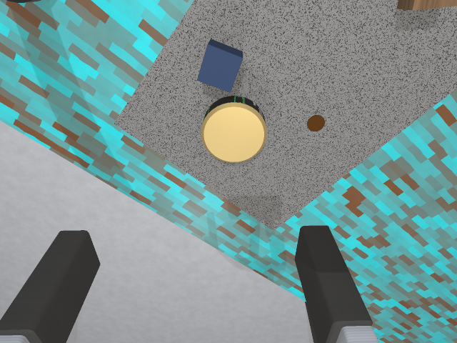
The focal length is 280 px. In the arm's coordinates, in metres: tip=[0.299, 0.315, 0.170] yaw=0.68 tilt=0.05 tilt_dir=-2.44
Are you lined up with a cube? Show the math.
Cube: at (220, 66)
Where the gripper would land: (224, 74)
Gap right in the image ≈ -0.004 m
Gap up in the image ≈ 0.009 m
Image right, in the arm's axes = (cos(yaw), sin(yaw)) = (cos(0.68), sin(0.68)) = (0.778, 0.629)
Image up, in the arm's axes = (-sin(yaw), cos(yaw)) = (-0.629, 0.778)
Move = gap right × image right + gap up × image up = -0.004 × (0.778, 0.629) + 0.009 × (-0.629, 0.778) = (-0.009, 0.004) m
New position = tip + move = (0.299, 0.315) + (-0.009, 0.004) = (0.290, 0.319) m
Distance to move = √((-0.009)² + 0.004²) = 0.010 m
Lined up (within 0.02 m)? 0.010 < 0.02, so yes
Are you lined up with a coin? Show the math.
Coin: at (315, 123)
Where the gripper would land: (224, 74)
Gap right in the image ≈ 0.121 m
Gap up in the image ≈ -0.073 m
Image right, in the arm's axes = (cos(yaw), sin(yaw)) = (cos(0.68), sin(0.68)) = (0.778, 0.629)
Image up, in the arm's axes = (-sin(yaw), cos(yaw)) = (-0.629, 0.778)
Move = gap right × image right + gap up × image up = 0.121 × (0.778, 0.629) + (-0.073) × (-0.629, 0.778) = (0.140, 0.019) m
New position = tip + move = (0.299, 0.315) + (0.140, 0.019) = (0.439, 0.334) m
Distance to move = √(0.140² + 0.019²) = 0.141 m
Lined up (within 0.02 m)? 0.141 ≥ 0.02, so no
